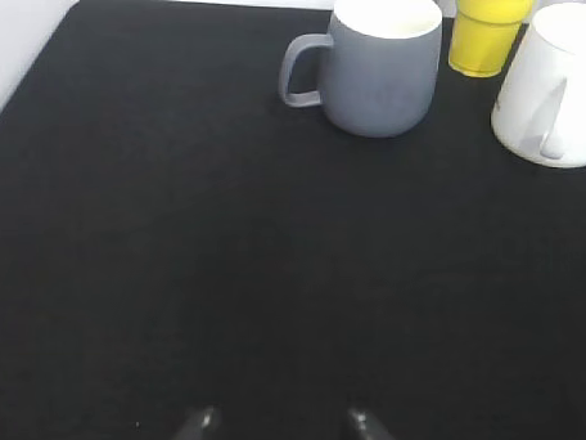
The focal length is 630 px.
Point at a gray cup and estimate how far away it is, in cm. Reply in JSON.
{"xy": [381, 45], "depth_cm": 42.7}
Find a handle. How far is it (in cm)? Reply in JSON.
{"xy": [309, 41], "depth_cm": 46.9}
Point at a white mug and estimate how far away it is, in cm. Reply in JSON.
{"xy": [580, 61], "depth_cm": 41.8}
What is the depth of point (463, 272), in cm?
39.5
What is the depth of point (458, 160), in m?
0.473
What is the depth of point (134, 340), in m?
0.353
